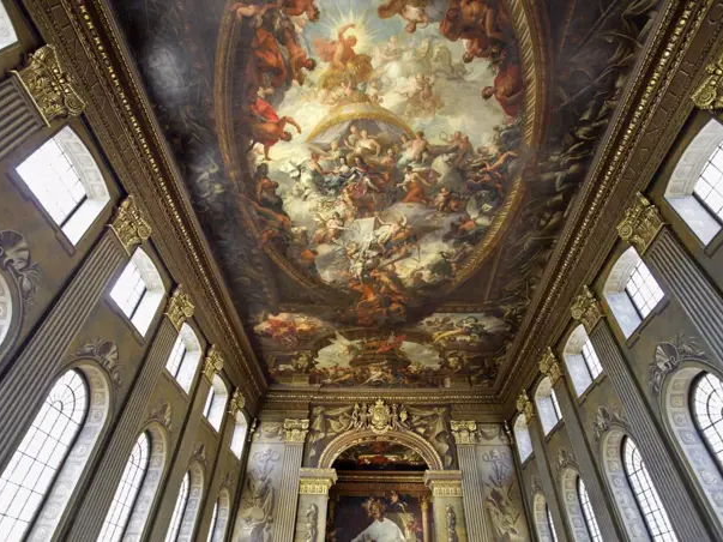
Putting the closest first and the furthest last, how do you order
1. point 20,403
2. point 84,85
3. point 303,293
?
point 20,403 < point 84,85 < point 303,293

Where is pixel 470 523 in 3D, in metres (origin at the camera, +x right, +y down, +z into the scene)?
(3.96, 9.15, 16.06)

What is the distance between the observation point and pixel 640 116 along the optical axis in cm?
929

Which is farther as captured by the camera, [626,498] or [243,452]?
[243,452]

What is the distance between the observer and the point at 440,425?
749 inches

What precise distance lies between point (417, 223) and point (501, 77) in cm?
473

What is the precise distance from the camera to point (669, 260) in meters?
8.86

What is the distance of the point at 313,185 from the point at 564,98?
6504 mm

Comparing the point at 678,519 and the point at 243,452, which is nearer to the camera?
the point at 678,519

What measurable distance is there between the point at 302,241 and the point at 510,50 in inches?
297

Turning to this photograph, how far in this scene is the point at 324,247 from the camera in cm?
1393

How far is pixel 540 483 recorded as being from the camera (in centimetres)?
1550

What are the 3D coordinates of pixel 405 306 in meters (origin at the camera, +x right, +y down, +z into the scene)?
(1.61, 1.29, 16.10)

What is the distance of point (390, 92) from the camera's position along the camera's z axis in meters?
10.5

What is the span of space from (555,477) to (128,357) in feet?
42.6

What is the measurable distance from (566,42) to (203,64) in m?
7.58

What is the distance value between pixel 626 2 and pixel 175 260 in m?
11.8

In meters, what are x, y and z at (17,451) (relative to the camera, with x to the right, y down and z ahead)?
(-5.86, 3.07, 7.58)

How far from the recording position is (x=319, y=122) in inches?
435

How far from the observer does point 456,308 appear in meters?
16.0

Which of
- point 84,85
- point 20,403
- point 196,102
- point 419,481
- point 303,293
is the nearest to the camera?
point 20,403

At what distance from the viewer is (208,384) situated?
14.2 metres

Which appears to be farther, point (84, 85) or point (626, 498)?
point (626, 498)
